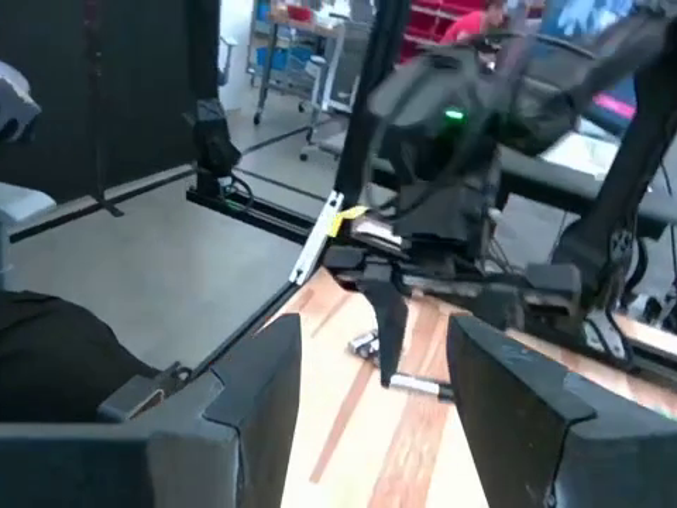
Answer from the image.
### delta depth the spot at pixel column 278, row 44 vs the spot at pixel column 114, row 144? Roughly is fine.
It's 7 ft farther away.

### delta depth the spot at pixel column 48, row 52 vs the spot at pixel column 405, row 93? Roughly is fine.
It's 5 ft farther away.

### delta depth the spot at pixel column 255, row 45 vs the spot at pixel column 246, row 452? Roughly is fine.
It's 14 ft farther away.

